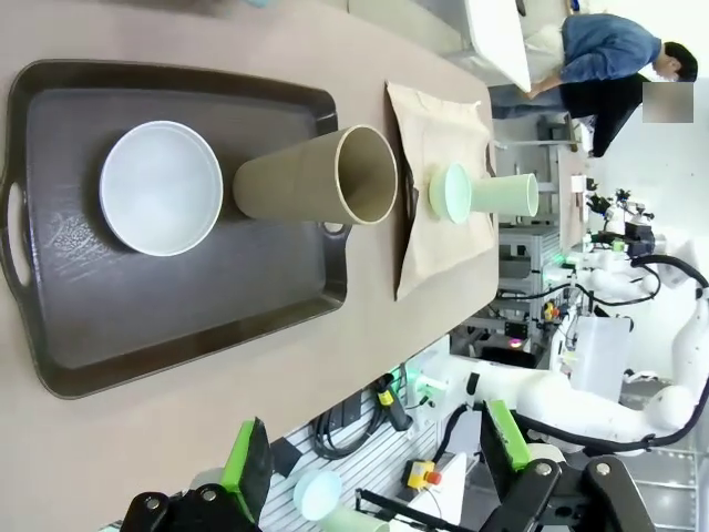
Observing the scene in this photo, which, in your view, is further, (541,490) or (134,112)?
(134,112)

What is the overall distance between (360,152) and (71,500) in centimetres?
47.2

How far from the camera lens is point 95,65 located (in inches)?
10.82

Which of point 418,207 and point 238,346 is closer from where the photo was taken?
point 238,346

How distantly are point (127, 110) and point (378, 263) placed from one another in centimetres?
51.1

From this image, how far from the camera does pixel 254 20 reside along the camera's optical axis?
442 millimetres

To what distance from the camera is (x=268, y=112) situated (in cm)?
48.5

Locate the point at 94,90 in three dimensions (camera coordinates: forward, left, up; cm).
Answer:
(29.2, 23.4, 17.0)

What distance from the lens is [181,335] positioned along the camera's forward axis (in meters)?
0.41

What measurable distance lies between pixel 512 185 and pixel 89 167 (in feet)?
2.34

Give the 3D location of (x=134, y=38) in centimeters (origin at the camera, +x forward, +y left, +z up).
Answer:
(31.4, 21.4, 23.6)

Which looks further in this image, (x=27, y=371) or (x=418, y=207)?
(x=418, y=207)

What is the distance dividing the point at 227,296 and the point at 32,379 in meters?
0.25

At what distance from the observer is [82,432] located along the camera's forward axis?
30.8 centimetres

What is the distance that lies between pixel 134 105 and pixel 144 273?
0.17 metres

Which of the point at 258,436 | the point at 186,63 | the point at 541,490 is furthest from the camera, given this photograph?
the point at 186,63

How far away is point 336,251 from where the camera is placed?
60.2 cm

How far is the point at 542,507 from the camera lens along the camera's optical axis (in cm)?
7.8

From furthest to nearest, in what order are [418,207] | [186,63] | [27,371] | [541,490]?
1. [418,207]
2. [186,63]
3. [27,371]
4. [541,490]

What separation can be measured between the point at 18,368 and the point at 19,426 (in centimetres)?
5.5

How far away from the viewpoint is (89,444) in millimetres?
314

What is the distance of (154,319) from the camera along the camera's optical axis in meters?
0.38

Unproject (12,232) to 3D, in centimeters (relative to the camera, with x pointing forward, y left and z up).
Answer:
(24.7, 27.6, 3.5)
